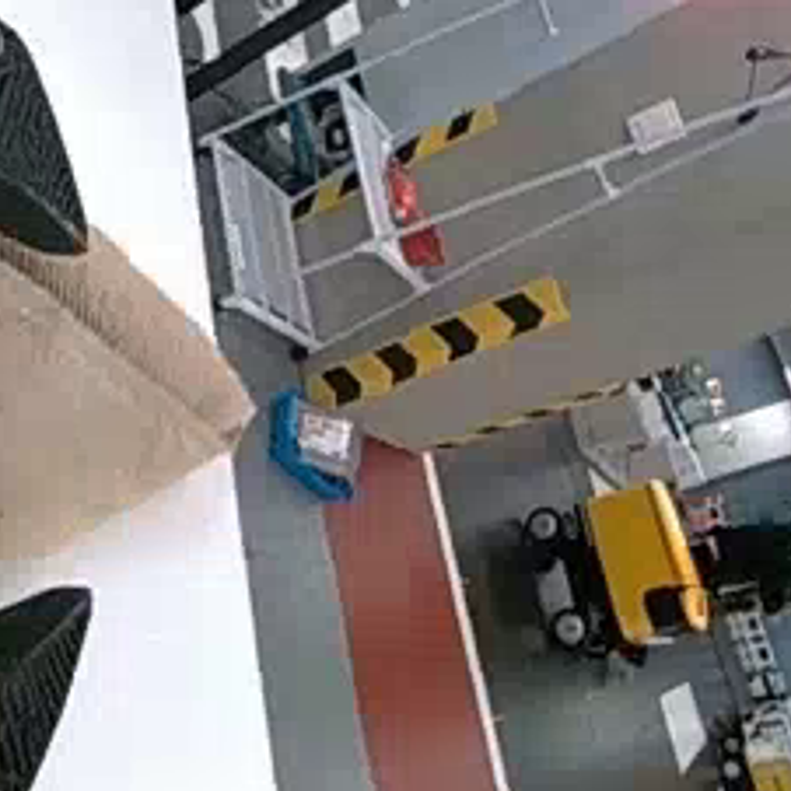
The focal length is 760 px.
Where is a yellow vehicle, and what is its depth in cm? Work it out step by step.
Position in the image: (621, 593)
Edge pixels: (598, 498), (635, 644)
Size in pixels = √((635 - 598)² + (644 - 498)²) = 151 px
Real size ≈ 72.0 cm
Depth = focal length × real size / size in pixels = 760 × 72.0 / 151 = 362.4 cm
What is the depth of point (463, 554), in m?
3.154
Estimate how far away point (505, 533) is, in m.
3.769
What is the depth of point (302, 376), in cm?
229.5
